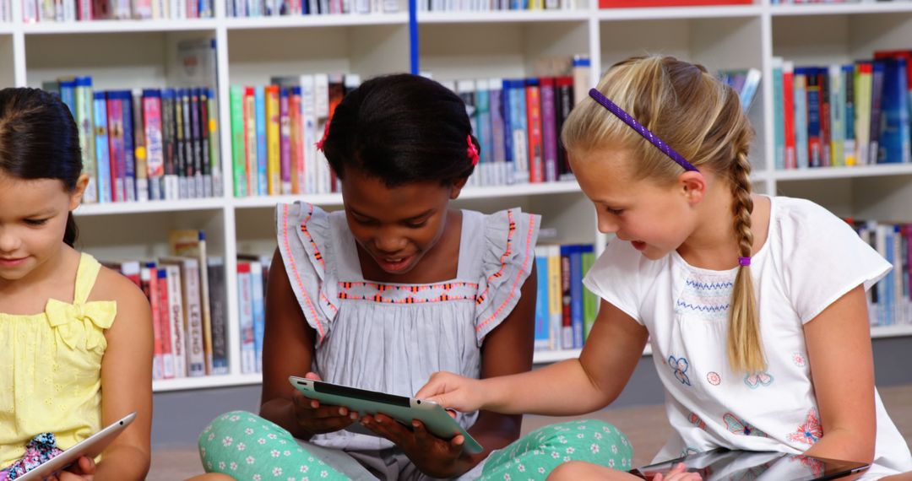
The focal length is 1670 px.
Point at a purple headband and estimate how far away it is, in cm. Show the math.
Position in the image: (641, 129)
Edge pixels: (589, 89), (698, 171)
Size in the image = sqrt((698 - 589)**2 + (171 - 89)**2) = 136 px
Real size ~ 15.8 cm
Depth = focal length * real size / size in the image = 1670 * 15.8 / 136 = 194.0 cm
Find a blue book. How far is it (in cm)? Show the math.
Position in the image: (102, 147)
Edge pixels: (99, 91), (105, 202)
Size in the image = sqrt((105 - 99)**2 + (202 - 91)**2) = 111 px
Real size ~ 18.9 cm
Depth = focal length * real size / size in the image = 1670 * 18.9 / 111 = 284.4 cm
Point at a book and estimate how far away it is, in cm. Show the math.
Position in the image: (198, 254)
Edge pixels: (186, 229), (212, 373)
Size in the image = sqrt((212 - 186)**2 + (373 - 229)**2) = 146 px
Real size ~ 25.9 cm
Depth = focal length * real size / size in the image = 1670 * 25.9 / 146 = 296.3 cm
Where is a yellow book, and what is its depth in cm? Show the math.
Position in the image: (273, 141)
Edge pixels: (272, 84), (274, 194)
Size in the image = sqrt((274 - 272)**2 + (194 - 84)**2) = 110 px
Real size ~ 19.2 cm
Depth = focal length * real size / size in the image = 1670 * 19.2 / 110 = 291.5 cm
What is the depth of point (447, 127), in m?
2.026
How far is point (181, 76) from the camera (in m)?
2.988
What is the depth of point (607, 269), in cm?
207.6
